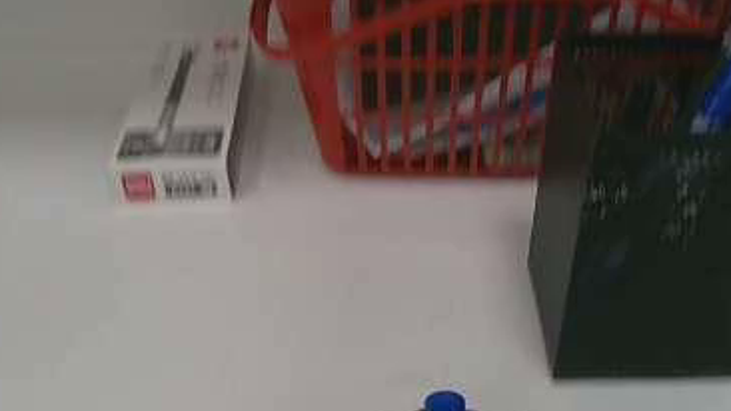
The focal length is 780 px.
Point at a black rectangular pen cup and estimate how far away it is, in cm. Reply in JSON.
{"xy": [678, 236], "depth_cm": 25.2}
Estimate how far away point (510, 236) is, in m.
0.364
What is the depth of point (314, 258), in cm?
35.2
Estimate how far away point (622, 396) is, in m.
0.290
